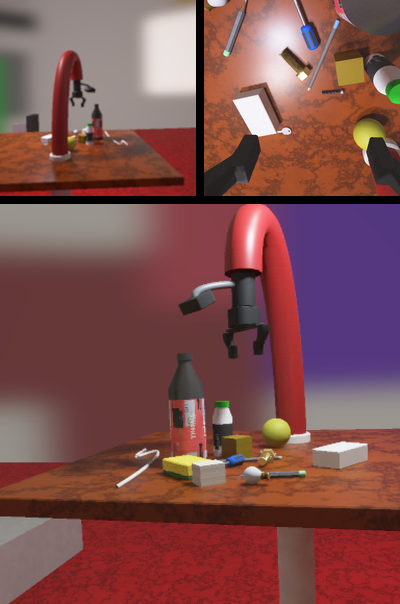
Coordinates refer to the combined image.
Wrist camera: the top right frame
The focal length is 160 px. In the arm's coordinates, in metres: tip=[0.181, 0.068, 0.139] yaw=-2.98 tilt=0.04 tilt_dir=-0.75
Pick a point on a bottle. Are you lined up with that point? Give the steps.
Bottle: pixel (388, 78)
Going straight down, the gripper lands at: (319, 61)
Gap right in the picture ≈ 0.095 m
Gap up in the picture ≈ 0.008 m, ignoring height (the point only appears below the landing spot because of the viewpoint)
Picture right, in the arm's axes = (cos(yaw), sin(yaw)) = (cos(-2.98), sin(-2.98)) = (-0.987, -0.161)
Picture up, in the arm's axes = (-sin(yaw), cos(yaw)) = (0.161, -0.987)
Move = gap right × picture right + gap up × picture up = 0.095 × (-0.987, -0.161) + 0.008 × (0.161, -0.987) = (-0.092, -0.023) m
Goal = tip + move = (0.181, 0.068) + (-0.092, -0.023) = (0.089, 0.045) m
Distance to move = √((-0.092)² + (-0.023)²) = 0.095 m
Lined up (within 0.02 m)? 0.095 ≥ 0.02, so no
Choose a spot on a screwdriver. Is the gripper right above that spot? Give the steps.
Screwdriver: pixel (306, 29)
Going straight down, the gripper lands at: (319, 61)
Gap right in the picture ≈ -0.022 m
Gap up in the picture ≈ 0.057 m
Picture right, in the arm's axes = (cos(yaw), sin(yaw)) = (cos(-2.98), sin(-2.98)) = (-0.987, -0.161)
Picture up, in the arm's axes = (-sin(yaw), cos(yaw)) = (0.161, -0.987)
Move = gap right × picture right + gap up × picture up = -0.022 × (-0.987, -0.161) + 0.057 × (0.161, -0.987) = (0.031, -0.053) m
Goal = tip + move = (0.181, 0.068) + (0.031, -0.053) = (0.212, 0.015) m
Distance to move = √(0.031² + (-0.053)²) = 0.061 m
Lined up (within 0.02 m)? 0.061 ≥ 0.02, so no
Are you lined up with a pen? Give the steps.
Pen: pixel (323, 53)
Going straight down, the gripper lands at: (319, 61)
Gap right in the picture ≈ 0.008 m
Gap up in the picture ≈ 0.015 m
Picture right, in the arm's axes = (cos(yaw), sin(yaw)) = (cos(-2.98), sin(-2.98)) = (-0.987, -0.161)
Picture up, in the arm's axes = (-sin(yaw), cos(yaw)) = (0.161, -0.987)
Move = gap right × picture right + gap up × picture up = 0.008 × (-0.987, -0.161) + 0.015 × (0.161, -0.987) = (-0.005, -0.016) m
Goal = tip + move = (0.181, 0.068) + (-0.005, -0.016) = (0.176, 0.052) m
Distance to move = √((-0.005)² + (-0.016)²) = 0.017 m
Lined up (within 0.02 m)? 0.017 < 0.02, so yes
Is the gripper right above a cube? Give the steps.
Cube: pixel (349, 67)
Going straight down, the gripper lands at: (319, 61)
Gap right in the picture ≈ 0.050 m
Gap up in the picture ≈ 0.003 m
Picture right, in the arm's axes = (cos(yaw), sin(yaw)) = (cos(-2.98), sin(-2.98)) = (-0.987, -0.161)
Picture up, in the arm's axes = (-sin(yaw), cos(yaw)) = (0.161, -0.987)
Move = gap right × picture right + gap up × picture up = 0.050 × (-0.987, -0.161) + 0.003 × (0.161, -0.987) = (-0.049, -0.011) m
Goal = tip + move = (0.181, 0.068) + (-0.049, -0.011) = (0.132, 0.057) m
Distance to move = √((-0.049)² + (-0.011)²) = 0.050 m
Lined up (within 0.02 m)? 0.050 ≥ 0.02, so no
